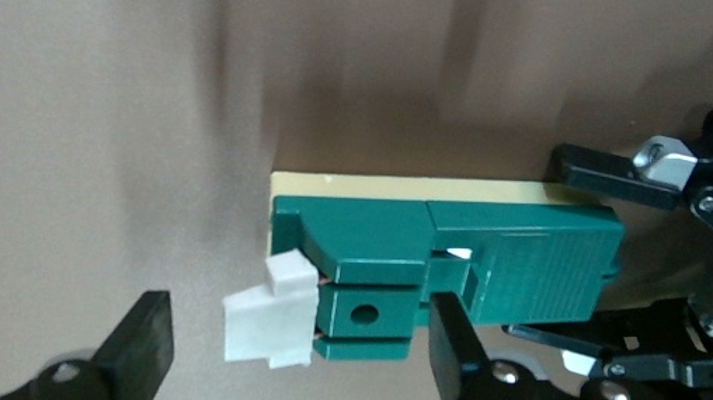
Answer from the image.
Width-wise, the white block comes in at 2.7cm.
